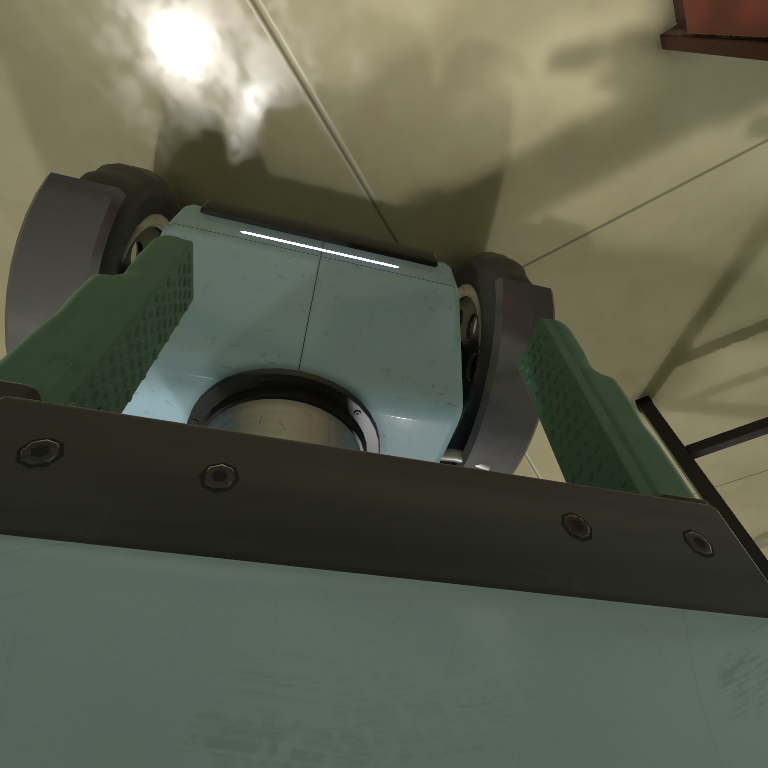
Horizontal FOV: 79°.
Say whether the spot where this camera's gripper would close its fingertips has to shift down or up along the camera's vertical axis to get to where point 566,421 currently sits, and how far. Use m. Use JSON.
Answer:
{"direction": "down", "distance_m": 0.035}

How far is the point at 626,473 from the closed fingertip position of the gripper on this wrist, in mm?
88

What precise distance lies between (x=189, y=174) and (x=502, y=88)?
44.7 cm

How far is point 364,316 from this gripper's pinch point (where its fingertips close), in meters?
0.348

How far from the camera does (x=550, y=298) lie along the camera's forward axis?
1.706 ft

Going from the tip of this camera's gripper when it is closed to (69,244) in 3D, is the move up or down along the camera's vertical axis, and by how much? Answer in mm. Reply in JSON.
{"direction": "up", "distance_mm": 102}

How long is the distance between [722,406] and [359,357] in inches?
35.14

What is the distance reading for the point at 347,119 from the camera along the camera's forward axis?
623mm

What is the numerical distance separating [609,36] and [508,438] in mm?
516

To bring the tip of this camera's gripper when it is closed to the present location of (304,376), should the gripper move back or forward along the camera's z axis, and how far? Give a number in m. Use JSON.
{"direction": "forward", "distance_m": 0.270}

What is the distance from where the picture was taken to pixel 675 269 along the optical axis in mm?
770

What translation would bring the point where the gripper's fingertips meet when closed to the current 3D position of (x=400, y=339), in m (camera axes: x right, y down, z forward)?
(0.022, -0.023, 0.340)

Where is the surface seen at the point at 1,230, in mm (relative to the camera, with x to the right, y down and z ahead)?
(-585, -235, 705)

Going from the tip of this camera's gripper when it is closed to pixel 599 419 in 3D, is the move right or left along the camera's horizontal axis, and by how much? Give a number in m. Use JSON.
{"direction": "right", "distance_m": 0.058}

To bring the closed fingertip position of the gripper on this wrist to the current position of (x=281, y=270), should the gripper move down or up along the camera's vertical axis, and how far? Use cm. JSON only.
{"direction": "up", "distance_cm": 9.8}

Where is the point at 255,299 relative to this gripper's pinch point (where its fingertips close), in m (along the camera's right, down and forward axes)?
(-0.127, -0.062, 0.321)

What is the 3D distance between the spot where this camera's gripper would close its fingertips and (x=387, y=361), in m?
0.321

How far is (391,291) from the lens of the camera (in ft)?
1.716

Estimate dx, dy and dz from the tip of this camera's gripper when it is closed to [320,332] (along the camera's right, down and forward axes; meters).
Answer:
(-0.060, -0.028, 0.319)

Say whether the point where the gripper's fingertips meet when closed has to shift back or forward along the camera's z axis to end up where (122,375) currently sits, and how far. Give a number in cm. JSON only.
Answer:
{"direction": "back", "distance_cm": 5.0}
